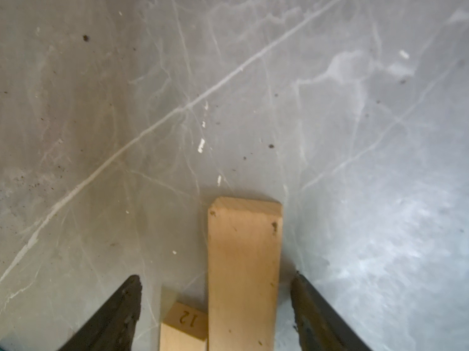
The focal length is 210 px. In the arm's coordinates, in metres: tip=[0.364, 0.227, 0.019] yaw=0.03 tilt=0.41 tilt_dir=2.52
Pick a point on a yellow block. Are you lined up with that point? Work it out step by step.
Yellow block: at (183, 328)
Going straight down, the gripper lands at: (213, 286)
Offset right in the picture ≈ -0.016 m
Offset up in the picture ≈ -0.030 m
Picture right, in the arm's axes = (cos(yaw), sin(yaw)) = (cos(0.03), sin(0.03)) = (1.000, 0.030)
Picture up, in the arm's axes = (-sin(yaw), cos(yaw)) = (-0.030, 1.000)
Move = offset right × picture right + offset up × picture up = -0.016 × (1.000, 0.030) + (-0.030) × (-0.030, 1.000) = (-0.015, -0.030) m
Target = tip + move = (0.364, 0.227) + (-0.015, -0.030) = (0.349, 0.197) m
Length of the move = √((-0.015)² + (-0.030)²) = 0.034 m
Lined up (within 0.02 m)? 0.034 ≥ 0.02, so no
